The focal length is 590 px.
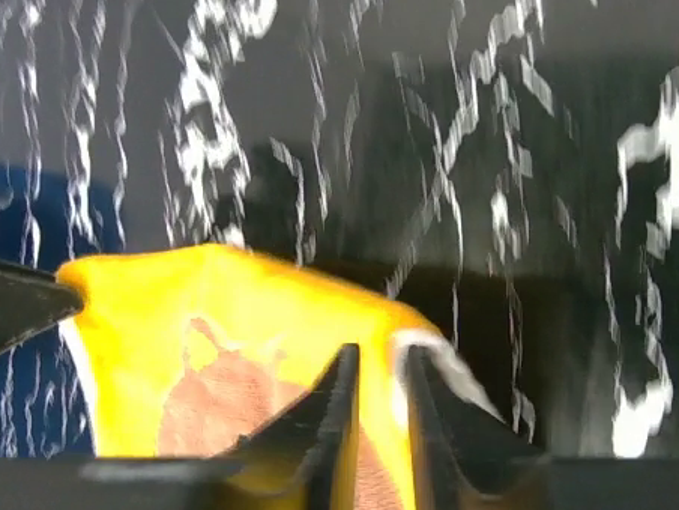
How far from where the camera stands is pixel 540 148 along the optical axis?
0.197 metres

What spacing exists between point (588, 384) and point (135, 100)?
0.270 metres

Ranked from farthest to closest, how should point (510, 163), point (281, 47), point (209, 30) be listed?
point (209, 30)
point (281, 47)
point (510, 163)

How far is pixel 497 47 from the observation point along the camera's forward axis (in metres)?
0.205

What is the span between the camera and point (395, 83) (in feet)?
0.758

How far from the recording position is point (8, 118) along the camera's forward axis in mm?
413

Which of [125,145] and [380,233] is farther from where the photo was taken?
[125,145]

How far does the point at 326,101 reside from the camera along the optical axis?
0.825 feet

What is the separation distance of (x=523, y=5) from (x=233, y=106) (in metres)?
0.141

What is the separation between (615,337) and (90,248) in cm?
29.6

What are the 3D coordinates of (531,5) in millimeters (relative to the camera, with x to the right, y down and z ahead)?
(65, -85, 198)

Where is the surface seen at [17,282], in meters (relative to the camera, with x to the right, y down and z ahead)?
(-0.153, 0.013, 0.292)

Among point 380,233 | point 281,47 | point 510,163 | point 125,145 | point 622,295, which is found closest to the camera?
point 622,295

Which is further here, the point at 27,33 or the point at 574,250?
the point at 27,33

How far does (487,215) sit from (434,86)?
0.053m

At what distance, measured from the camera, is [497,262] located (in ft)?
0.678

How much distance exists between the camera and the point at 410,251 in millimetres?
228

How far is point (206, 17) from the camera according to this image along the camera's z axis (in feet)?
0.966

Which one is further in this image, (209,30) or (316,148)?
(209,30)

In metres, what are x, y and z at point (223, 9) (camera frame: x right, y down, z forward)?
(-0.054, -0.115, 0.288)

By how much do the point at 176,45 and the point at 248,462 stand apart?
10.84 inches

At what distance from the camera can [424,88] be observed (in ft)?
0.732
